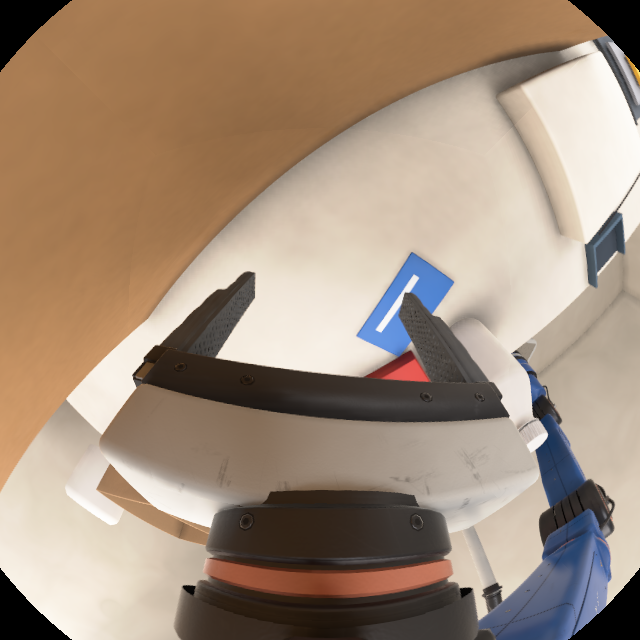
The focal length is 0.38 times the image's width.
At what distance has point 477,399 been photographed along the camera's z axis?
0.073 metres

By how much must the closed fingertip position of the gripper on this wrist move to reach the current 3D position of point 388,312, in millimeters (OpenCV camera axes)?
(71, 14, 68)

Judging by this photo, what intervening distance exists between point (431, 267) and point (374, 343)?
0.115m

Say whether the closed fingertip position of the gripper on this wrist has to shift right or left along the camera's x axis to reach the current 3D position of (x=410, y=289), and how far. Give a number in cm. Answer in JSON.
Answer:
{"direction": "right", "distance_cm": 9.4}

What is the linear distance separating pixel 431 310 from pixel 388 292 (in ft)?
0.201

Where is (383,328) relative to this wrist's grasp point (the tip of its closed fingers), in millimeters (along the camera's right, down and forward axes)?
(68, 32, 78)

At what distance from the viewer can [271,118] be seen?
0.274ft

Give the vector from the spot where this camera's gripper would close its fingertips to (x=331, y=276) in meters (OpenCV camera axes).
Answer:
(0.004, -0.025, 0.055)

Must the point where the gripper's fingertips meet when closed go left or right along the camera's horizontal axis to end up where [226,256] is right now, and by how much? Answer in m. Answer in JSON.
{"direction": "left", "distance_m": 0.113}

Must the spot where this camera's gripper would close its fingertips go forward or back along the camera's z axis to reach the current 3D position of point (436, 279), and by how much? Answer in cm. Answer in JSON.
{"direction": "forward", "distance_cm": 4.8}

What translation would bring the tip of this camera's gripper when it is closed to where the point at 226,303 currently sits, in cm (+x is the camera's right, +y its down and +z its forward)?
(-6.5, 1.2, -6.6)

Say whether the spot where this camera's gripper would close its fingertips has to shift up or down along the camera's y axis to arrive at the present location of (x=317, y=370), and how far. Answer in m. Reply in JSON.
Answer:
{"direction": "down", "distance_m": 0.090}

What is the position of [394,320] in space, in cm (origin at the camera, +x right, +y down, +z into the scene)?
(8.8, 0.1, 28.1)

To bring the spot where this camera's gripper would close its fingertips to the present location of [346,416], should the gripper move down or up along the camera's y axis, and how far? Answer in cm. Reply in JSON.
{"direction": "down", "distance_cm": 4.9}

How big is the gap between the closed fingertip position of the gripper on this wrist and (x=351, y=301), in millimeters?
73

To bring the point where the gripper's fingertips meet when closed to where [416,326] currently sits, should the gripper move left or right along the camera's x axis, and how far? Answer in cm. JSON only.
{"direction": "right", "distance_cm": 6.2}

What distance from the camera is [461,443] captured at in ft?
0.182

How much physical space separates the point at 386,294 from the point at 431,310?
0.062m

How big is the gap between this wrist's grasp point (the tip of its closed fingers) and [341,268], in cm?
6.2

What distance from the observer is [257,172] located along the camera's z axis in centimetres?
14.8
